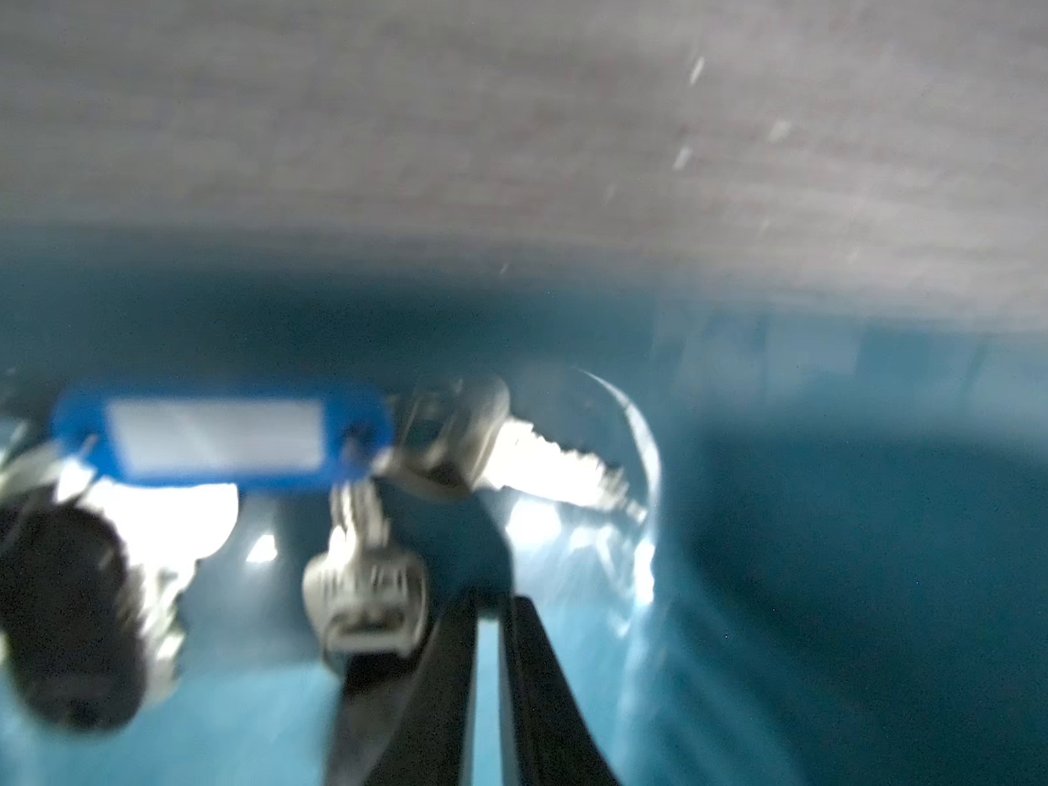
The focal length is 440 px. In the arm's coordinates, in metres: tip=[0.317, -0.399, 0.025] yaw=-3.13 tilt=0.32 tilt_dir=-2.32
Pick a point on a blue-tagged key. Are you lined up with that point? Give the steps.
Blue-tagged key: at (264, 437)
Going straight down, the gripper lands at: (475, 618)
Offset right in the image ≈ -0.037 m
Offset up in the image ≈ 0.045 m
Image right, in the arm's axes = (cos(yaw), sin(yaw)) = (cos(-3.13), sin(-3.13)) = (-1.000, -0.012)
Image up, in the arm's axes = (-sin(yaw), cos(yaw)) = (0.012, -1.000)
Move = offset right * image right + offset up * image up = -0.037 * (-1.000, -0.012) + 0.045 * (0.012, -1.000) = (0.038, -0.045) m
Target = tip + move = (0.317, -0.399) + (0.038, -0.045) = (0.355, -0.444) m
Distance to move = sqrt(0.038^2 + (-0.045)^2) = 0.059 m
Lined up (within 0.02 m)? 0.059 >= 0.02, so no
